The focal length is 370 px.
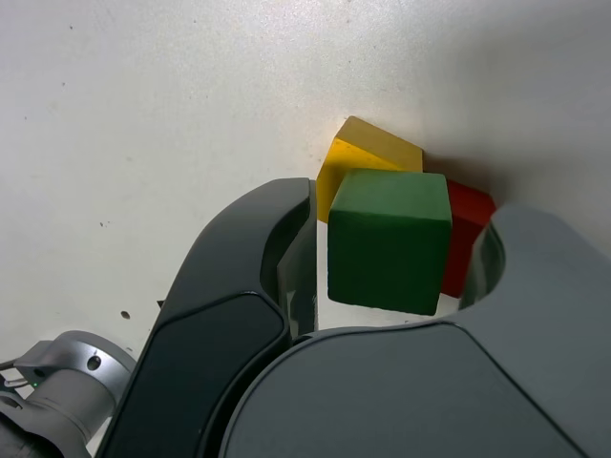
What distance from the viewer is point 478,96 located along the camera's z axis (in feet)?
0.54

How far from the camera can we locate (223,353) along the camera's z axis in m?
0.07

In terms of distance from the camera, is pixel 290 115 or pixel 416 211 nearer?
pixel 416 211

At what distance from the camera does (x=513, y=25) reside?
0.15m

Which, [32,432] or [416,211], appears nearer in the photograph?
[416,211]

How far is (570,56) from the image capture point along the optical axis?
0.15 m

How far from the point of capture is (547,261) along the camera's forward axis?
7.3 centimetres

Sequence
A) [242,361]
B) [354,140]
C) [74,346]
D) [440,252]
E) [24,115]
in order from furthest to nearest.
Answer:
1. [74,346]
2. [24,115]
3. [354,140]
4. [440,252]
5. [242,361]

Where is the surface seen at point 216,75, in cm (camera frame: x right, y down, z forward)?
(-4.4, -7.9, 19.1)

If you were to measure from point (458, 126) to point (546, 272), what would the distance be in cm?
11.8

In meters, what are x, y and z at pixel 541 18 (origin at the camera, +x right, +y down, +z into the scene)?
(0.093, -0.082, 0.144)

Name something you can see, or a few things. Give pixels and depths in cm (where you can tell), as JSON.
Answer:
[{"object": "red cube", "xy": [467, 229]}, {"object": "green cube", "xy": [389, 240], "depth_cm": 11.9}, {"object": "yellow cube", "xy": [368, 156], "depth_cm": 14.8}]

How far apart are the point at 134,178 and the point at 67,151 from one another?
0.05 metres

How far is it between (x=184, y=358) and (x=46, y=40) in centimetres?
22.8

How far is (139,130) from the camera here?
0.722 ft

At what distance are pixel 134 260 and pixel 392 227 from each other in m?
0.23

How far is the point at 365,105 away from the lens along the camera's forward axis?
17.8 centimetres

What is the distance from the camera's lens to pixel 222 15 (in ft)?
0.57
